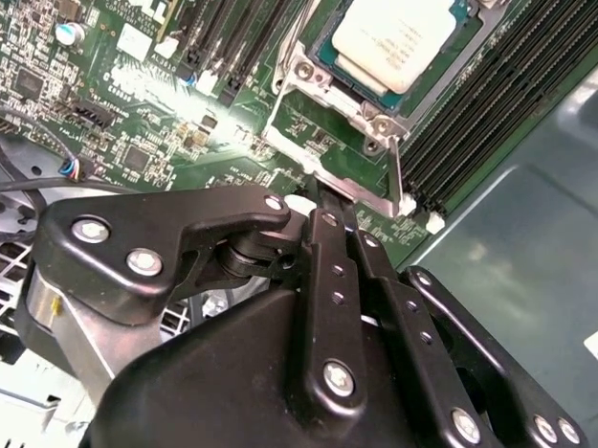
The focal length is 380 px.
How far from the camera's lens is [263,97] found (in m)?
0.185

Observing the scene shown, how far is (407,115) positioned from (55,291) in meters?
0.168

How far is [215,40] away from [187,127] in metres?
0.045

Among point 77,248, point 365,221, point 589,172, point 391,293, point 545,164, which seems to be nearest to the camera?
point 77,248

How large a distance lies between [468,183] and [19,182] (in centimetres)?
23.4

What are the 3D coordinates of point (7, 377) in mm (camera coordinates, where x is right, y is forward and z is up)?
(-132, 170, -70)

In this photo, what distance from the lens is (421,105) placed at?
18.6cm

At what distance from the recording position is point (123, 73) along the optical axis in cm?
17.8

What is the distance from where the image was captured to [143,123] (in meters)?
0.191

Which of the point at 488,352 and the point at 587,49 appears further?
the point at 587,49

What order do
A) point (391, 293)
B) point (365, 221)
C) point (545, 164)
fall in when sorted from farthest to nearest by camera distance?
point (365, 221), point (545, 164), point (391, 293)

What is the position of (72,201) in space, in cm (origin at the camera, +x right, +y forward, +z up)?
(-4.4, 7.3, 0.4)

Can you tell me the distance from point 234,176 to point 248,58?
0.201ft

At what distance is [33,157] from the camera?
0.697 feet

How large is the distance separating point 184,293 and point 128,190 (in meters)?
0.125

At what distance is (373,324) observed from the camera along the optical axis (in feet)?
0.310

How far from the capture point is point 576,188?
158mm

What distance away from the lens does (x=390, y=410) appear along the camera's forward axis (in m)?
0.070

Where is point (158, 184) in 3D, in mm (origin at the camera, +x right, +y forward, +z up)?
(-77, 208, 22)

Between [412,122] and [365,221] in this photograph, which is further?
[365,221]

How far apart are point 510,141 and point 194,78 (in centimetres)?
16.0

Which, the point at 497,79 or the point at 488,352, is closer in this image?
the point at 488,352

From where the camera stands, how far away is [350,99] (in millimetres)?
177
